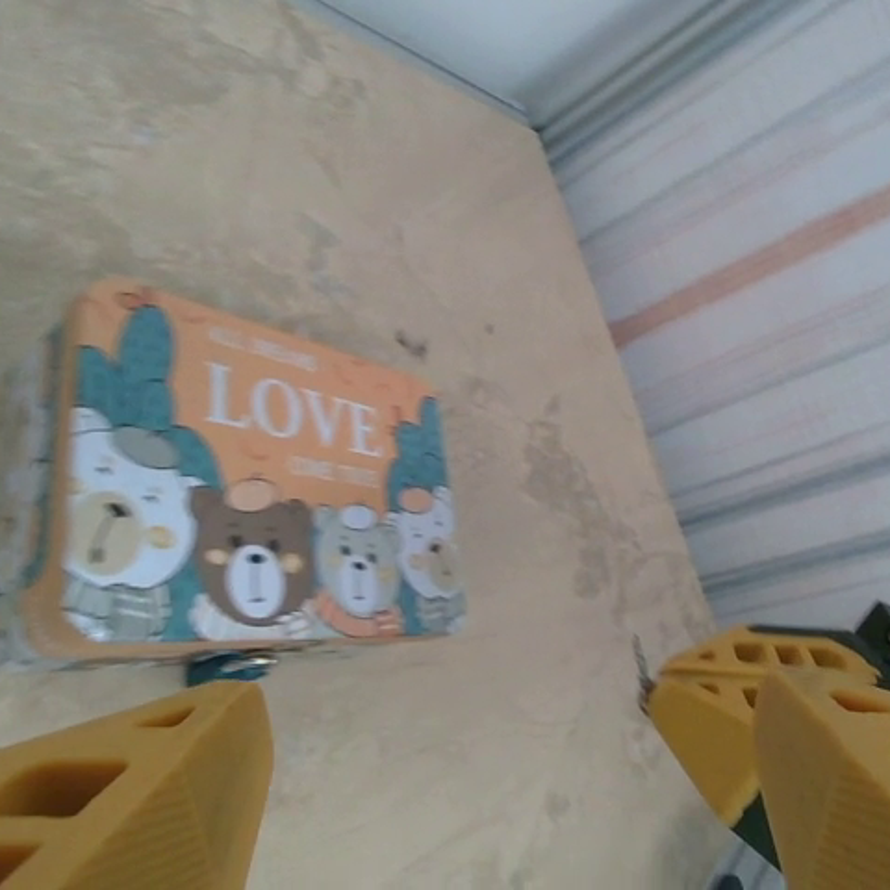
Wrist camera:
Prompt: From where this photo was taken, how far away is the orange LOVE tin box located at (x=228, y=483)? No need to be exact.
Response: 10 inches

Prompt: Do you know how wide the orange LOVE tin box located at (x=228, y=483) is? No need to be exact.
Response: 5 inches

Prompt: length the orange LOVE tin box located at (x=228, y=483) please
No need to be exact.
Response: 7 inches

